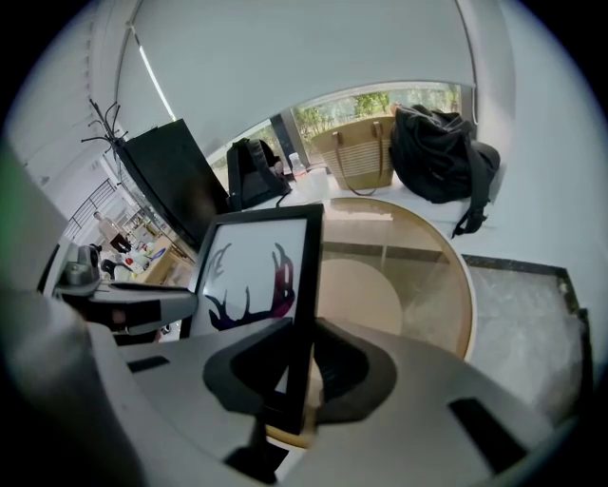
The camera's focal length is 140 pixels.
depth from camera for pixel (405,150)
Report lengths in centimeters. Approx. 31.9 cm
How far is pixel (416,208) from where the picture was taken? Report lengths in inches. Approx. 16.6 in
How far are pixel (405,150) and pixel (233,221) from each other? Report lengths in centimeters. Approx. 46.9 cm
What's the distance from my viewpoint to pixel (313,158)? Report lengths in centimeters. Approx. 84.5 cm
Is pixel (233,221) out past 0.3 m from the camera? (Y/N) N
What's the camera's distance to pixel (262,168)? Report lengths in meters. Approx. 0.695 m
